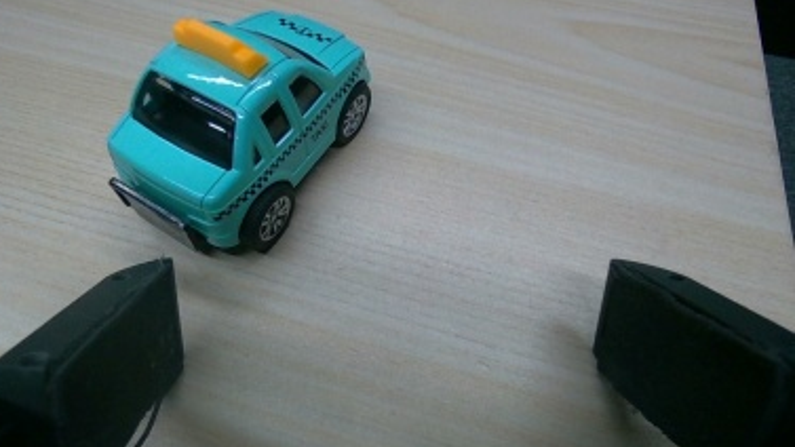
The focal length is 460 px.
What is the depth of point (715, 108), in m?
0.132
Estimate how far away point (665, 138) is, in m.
0.126
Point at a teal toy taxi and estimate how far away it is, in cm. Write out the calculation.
Pixel: (254, 98)
Edges: (148, 66), (309, 167)
Span in pixels = √((309 - 148)² + (167 - 66)²) = 190 px
Physical span ≈ 4.0 cm
Distance = focal length · physical span / span in pixels = 460 · 4.0 / 190 = 9.7 cm
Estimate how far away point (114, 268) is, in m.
0.108
